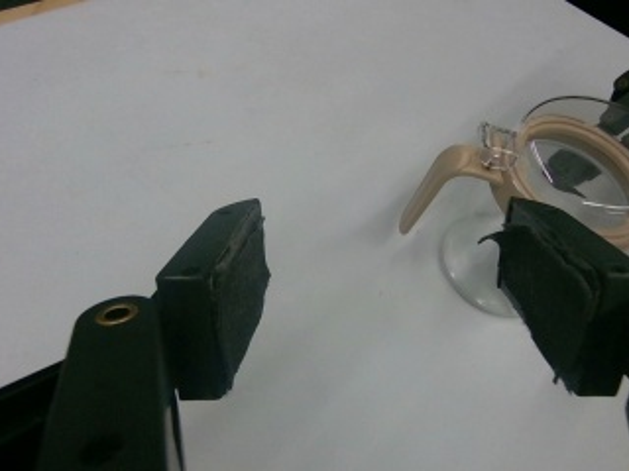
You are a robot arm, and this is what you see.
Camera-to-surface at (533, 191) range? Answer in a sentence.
It's 18.8 cm away.

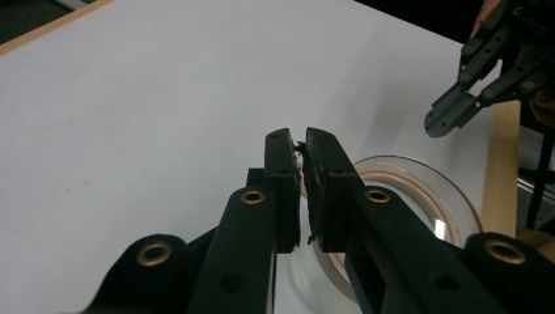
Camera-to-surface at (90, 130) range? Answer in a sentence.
It's 26.3 cm away.

